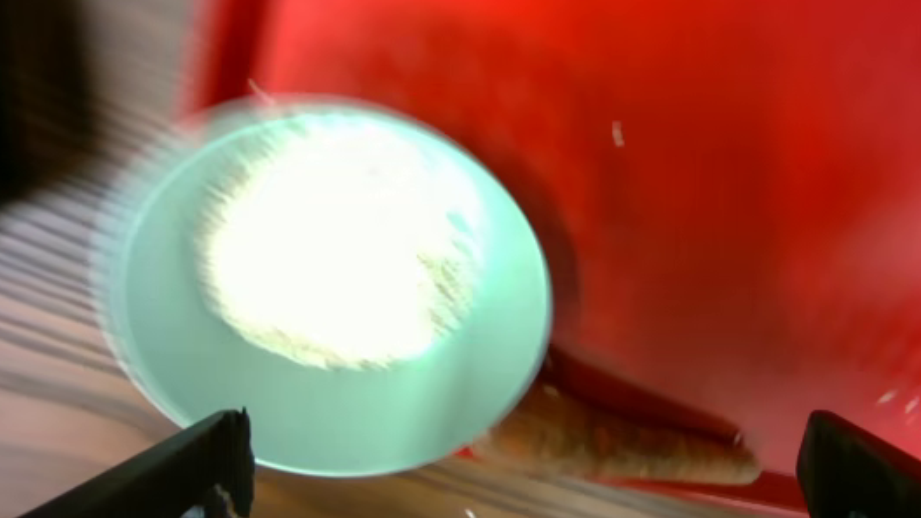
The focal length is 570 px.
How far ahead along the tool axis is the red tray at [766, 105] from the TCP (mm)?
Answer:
135 millimeters.
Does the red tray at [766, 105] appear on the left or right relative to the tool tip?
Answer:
Hmm, right.
